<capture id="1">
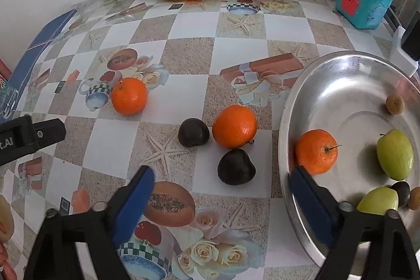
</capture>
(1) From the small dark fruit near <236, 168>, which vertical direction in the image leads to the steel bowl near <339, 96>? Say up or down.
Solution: Up.
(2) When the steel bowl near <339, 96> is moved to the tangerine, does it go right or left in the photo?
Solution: Left.
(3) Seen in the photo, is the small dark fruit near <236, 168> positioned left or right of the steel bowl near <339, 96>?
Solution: Left.
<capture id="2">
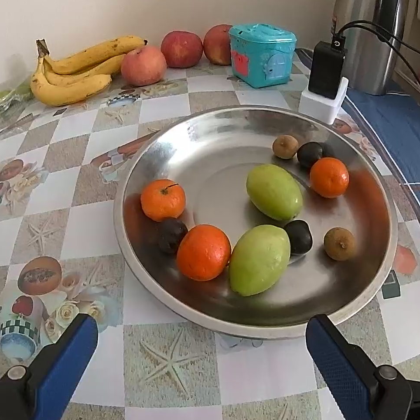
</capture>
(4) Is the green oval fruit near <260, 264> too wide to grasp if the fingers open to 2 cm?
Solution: Yes.
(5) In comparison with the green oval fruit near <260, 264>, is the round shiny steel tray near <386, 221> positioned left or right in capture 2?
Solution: Right.
